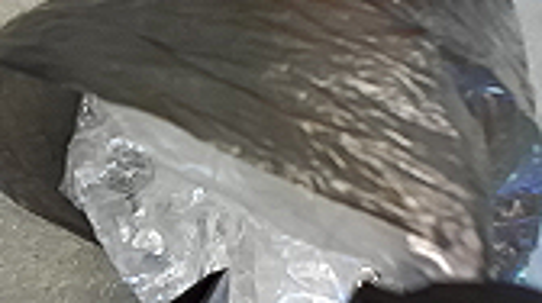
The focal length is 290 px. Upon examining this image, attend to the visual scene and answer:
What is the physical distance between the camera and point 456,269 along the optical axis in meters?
0.080

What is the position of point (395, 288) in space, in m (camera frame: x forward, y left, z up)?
(0.073, -0.031, -0.035)

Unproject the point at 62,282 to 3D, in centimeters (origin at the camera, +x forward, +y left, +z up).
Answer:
(21.9, 15.6, -9.8)

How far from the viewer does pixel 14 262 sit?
0.203 m

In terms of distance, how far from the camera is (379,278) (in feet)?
0.306

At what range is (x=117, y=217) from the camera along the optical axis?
19.2cm

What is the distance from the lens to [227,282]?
0.117 metres

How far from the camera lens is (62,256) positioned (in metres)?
0.218

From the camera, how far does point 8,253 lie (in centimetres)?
20.1

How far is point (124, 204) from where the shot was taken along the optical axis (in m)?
0.204

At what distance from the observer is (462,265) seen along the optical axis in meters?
0.081

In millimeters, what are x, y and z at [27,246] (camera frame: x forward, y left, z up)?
(206, 172, -67)
